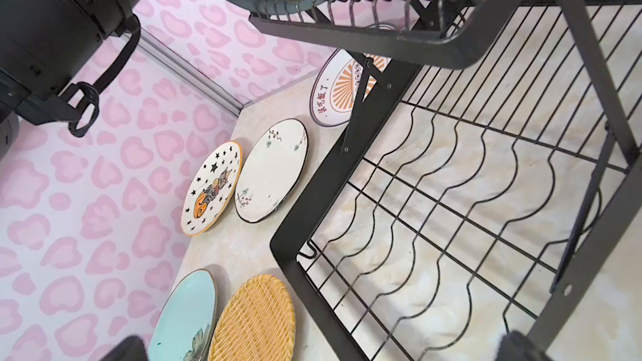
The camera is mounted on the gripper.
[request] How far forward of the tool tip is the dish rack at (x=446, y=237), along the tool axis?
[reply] 215 millimetres
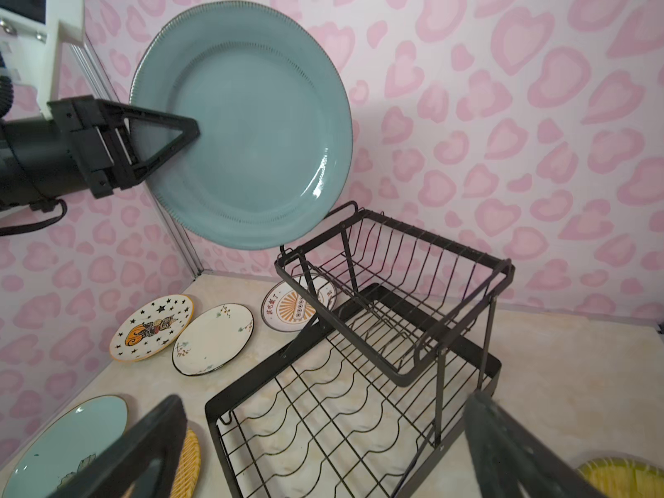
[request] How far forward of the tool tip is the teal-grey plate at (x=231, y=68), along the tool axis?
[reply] 266 millimetres
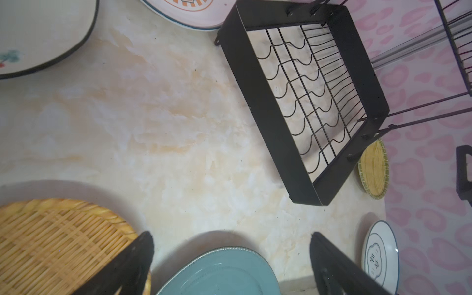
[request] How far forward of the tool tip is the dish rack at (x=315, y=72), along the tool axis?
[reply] 371 millimetres
